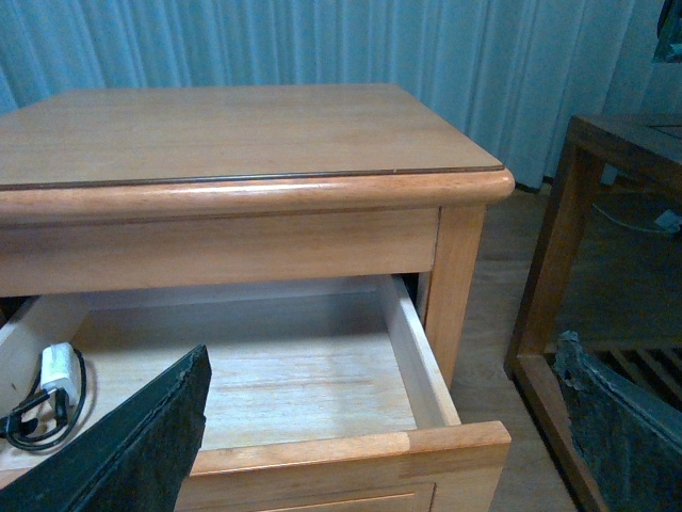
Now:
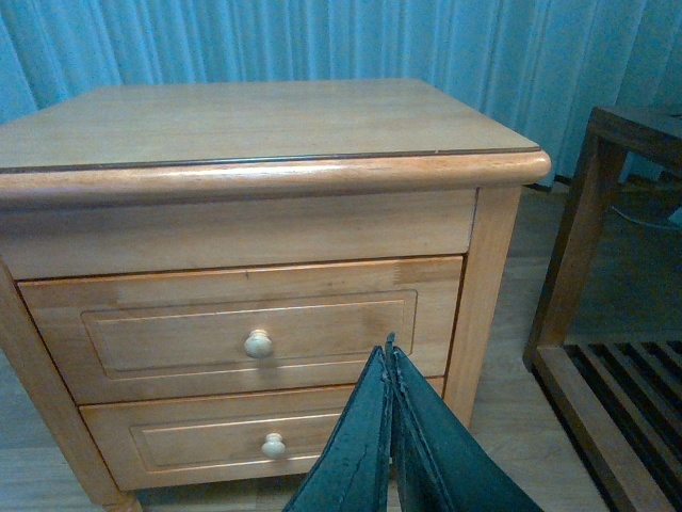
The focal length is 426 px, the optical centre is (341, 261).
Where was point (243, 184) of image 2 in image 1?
[192, 204]
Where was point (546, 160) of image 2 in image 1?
[509, 179]
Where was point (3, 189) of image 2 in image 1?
out of view
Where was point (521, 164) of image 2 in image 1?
[483, 184]
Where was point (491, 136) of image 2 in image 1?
[455, 151]
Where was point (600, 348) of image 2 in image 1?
hidden
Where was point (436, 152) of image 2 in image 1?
[394, 170]
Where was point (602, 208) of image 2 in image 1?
[581, 217]
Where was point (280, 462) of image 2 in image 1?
hidden
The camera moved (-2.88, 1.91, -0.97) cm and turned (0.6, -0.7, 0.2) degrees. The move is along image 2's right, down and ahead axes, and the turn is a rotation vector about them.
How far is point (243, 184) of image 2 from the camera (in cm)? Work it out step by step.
Match in image 1: (192, 204)
Lens distortion: small
Without the rotation = (192, 204) rotated by (-0.6, 0.7, -0.2) degrees = (198, 209)
Parallax in x = 198 - 243 = -45 px
Pixels from centre = 198 - 341 = -143 px
Depth = (focal length * move right - pixels from centre * move ahead) / parallax = (426 * (-2.88) - (-143) * (-0.97)) / (-45) = (-1226.88 - 138.71) / (-45) = -1365.59 / (-45) = 30.3 cm
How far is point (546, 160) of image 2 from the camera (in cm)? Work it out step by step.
Match in image 1: (509, 179)
Lens distortion: small
Without the rotation = (509, 179) rotated by (-0.6, 0.7, -0.2) degrees = (514, 183)
Parallax in x = 514 - 546 = -32 px
Pixels from centre = 514 - 341 = 173 px
Depth = (focal length * move right - pixels from centre * move ahead) / parallax = (426 * (-2.88) - 173 * (-0.97)) / (-32) = (-1226.88 - (-167.81)) / (-32) = -1059.07 / (-32) = 33.1 cm
